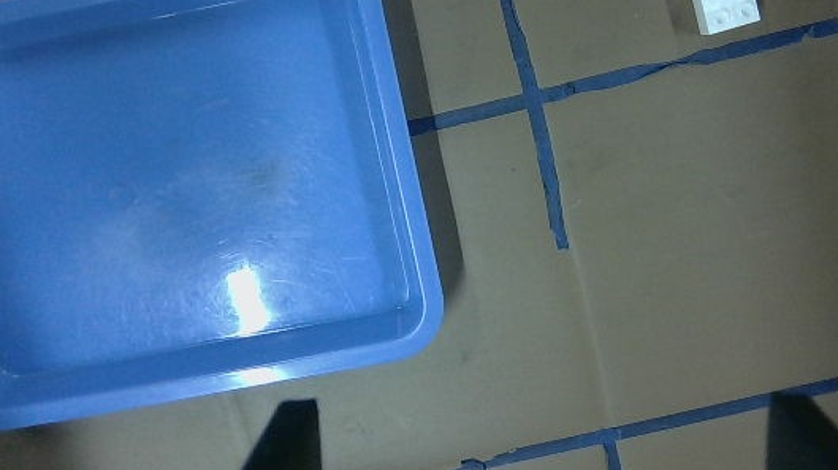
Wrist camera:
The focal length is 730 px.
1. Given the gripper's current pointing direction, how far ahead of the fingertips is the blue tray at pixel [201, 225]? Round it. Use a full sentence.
The along-axis distance from the fingertips to the blue tray at pixel [201, 225] works out to 13 inches.
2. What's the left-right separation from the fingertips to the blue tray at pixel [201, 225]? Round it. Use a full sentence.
The sideways correction needed to align the end effector with the blue tray at pixel [201, 225] is 8 inches to the left.
